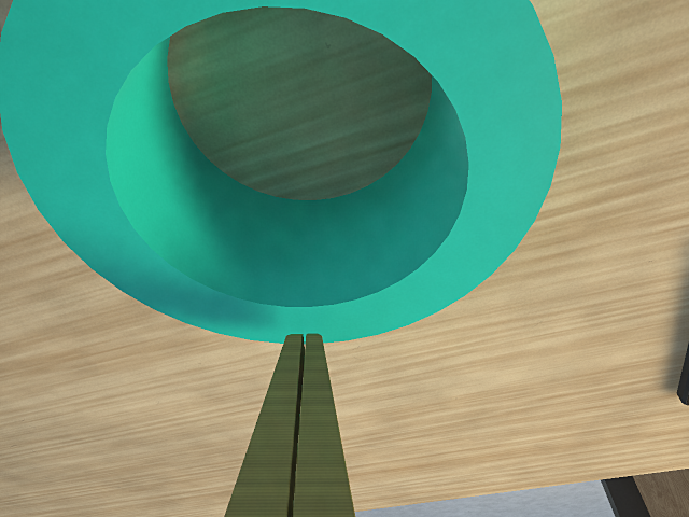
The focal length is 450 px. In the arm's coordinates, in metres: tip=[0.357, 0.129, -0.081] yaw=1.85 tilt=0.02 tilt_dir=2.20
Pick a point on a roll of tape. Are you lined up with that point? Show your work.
Roll of tape: at (247, 237)
Going straight down, the gripper lands at: (307, 322)
Gap right in the picture ≈ -0.019 m
Gap up in the picture ≈ 0.012 m
Picture right, in the arm's axes = (cos(yaw), sin(yaw)) = (cos(1.85), sin(1.85)) = (-0.276, 0.961)
Picture up, in the arm's axes = (-sin(yaw), cos(yaw)) = (-0.961, -0.276)
Move = gap right * picture right + gap up * picture up = -0.019 * (-0.276, 0.961) + 0.012 * (-0.961, -0.276) = (-0.006, -0.022) m
Target = tip + move = (0.357, 0.129) + (-0.006, -0.022) = (0.351, 0.107) m
Length of the move = sqrt((-0.006)^2 + (-0.022)^2) = 0.023 m
Lined up (within 0.02 m)? 0.023 >= 0.02, so no
